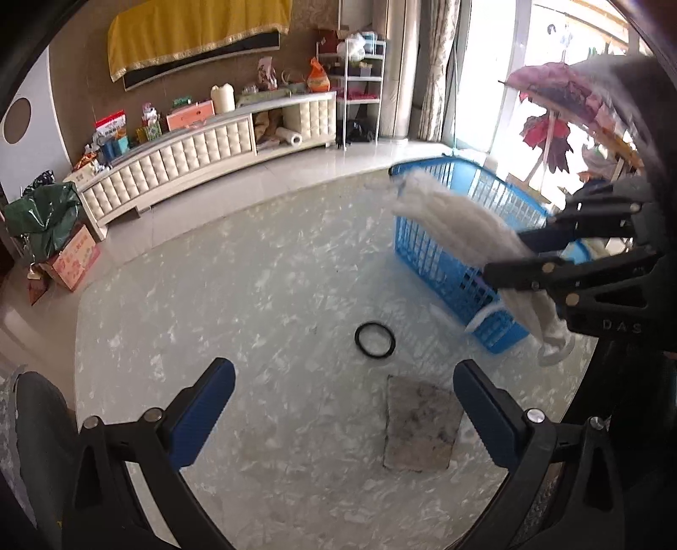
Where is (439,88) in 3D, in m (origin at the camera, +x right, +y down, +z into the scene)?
(0.779, -1.556, 1.520)

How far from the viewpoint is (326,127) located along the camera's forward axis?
1552mm

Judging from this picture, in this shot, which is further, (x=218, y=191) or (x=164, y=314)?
(x=218, y=191)

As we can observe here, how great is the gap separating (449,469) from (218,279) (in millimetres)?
375

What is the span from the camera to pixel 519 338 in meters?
0.231

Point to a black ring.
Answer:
[375,339]

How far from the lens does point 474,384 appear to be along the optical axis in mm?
85

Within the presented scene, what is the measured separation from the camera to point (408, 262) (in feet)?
1.165

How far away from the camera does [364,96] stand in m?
1.491

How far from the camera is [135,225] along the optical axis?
1113mm

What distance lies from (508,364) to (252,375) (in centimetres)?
31.0

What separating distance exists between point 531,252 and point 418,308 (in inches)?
7.76

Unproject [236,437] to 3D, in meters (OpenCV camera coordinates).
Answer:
(-0.107, 0.156, 0.214)

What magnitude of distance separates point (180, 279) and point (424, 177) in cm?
35.5

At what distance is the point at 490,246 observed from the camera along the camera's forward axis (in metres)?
0.139

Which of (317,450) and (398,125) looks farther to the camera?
(398,125)

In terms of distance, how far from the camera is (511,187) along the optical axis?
29.5 centimetres

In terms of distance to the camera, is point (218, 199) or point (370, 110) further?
point (370, 110)

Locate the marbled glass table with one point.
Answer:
(254, 296)

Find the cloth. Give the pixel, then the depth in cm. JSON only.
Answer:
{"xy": [449, 216], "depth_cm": 14.7}

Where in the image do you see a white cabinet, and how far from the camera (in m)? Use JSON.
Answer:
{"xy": [191, 157], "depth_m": 1.158}

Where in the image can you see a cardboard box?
(74, 258)
